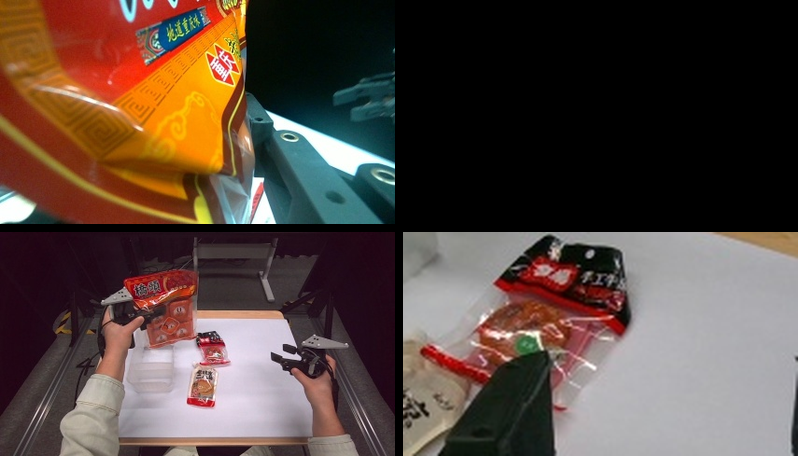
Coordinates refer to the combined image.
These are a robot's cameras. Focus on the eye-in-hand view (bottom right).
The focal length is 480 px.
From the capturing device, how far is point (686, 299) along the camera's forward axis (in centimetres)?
37.3

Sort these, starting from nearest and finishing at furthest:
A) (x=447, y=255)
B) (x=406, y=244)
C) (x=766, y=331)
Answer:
(x=766, y=331) → (x=406, y=244) → (x=447, y=255)

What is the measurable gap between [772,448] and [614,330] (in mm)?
138

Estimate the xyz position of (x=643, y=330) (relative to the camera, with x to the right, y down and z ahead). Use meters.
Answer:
(0.033, -0.011, 0.353)

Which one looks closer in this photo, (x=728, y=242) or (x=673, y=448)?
(x=673, y=448)

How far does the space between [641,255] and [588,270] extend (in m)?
0.068

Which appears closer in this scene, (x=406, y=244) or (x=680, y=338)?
(x=680, y=338)

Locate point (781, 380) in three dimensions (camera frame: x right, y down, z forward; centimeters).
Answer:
(11.9, 2.4, 30.5)

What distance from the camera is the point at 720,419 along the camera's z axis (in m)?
0.288

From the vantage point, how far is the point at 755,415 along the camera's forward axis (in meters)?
0.288

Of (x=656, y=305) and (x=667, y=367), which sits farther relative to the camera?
(x=656, y=305)

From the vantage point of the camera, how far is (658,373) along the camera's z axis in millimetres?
321

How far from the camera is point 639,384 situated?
12.42 inches

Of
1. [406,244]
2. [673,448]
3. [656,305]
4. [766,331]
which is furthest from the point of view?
[406,244]

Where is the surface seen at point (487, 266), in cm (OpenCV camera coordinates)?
(-10.0, -7.0, 43.4)

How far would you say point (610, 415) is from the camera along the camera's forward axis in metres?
0.300

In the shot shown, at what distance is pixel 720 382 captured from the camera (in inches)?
12.17

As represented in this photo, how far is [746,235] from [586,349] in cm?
22.4

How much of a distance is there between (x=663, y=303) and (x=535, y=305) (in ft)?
0.325

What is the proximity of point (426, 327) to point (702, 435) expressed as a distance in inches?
9.07

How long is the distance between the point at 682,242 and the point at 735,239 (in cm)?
6.1

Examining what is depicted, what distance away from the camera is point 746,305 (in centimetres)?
36.1

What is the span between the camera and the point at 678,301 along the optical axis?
37.3cm
